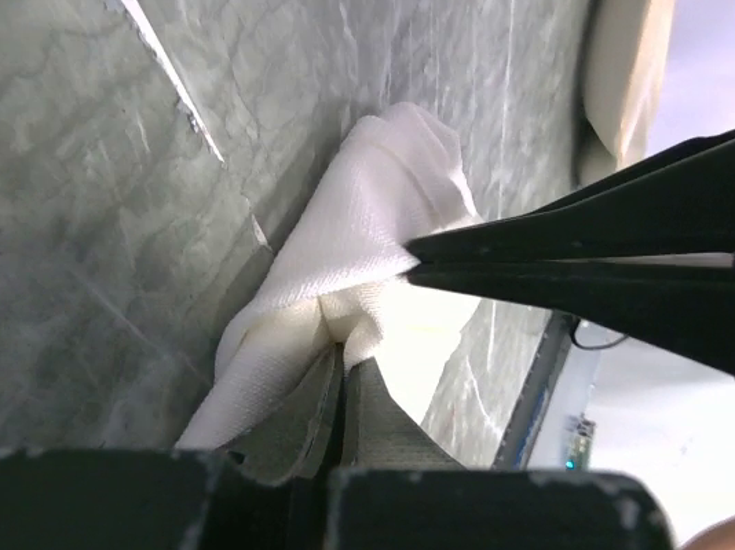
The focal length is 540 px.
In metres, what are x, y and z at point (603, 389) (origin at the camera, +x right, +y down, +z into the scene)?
(0.639, 0.311, 1.436)

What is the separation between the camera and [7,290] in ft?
0.259

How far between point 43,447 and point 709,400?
4.879 ft

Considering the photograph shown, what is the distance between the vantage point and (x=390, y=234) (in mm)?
125

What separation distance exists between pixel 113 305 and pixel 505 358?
0.296 metres

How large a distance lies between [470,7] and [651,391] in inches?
54.65

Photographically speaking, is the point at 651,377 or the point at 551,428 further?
the point at 651,377

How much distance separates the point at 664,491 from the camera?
1.651m

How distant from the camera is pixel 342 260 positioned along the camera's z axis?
0.118m

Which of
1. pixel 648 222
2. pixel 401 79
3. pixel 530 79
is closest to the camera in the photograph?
pixel 648 222

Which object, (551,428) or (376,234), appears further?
(551,428)

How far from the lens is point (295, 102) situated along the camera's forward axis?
12.6 cm

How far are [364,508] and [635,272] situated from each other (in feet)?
0.246

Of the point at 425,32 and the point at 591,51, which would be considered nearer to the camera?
the point at 425,32

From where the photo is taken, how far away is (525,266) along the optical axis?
10.6 centimetres

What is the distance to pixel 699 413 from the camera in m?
1.314

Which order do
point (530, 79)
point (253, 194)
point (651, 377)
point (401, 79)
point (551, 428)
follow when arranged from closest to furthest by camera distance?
point (253, 194) < point (401, 79) < point (530, 79) < point (551, 428) < point (651, 377)

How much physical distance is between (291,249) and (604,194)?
6.7 centimetres

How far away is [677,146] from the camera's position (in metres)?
0.126

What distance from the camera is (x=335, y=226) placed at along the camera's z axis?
0.122 metres

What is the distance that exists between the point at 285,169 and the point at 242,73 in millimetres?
24

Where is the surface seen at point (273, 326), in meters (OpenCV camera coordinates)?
(-0.021, 0.012, 0.121)

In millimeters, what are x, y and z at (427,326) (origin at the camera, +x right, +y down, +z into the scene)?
(17, 15, 153)
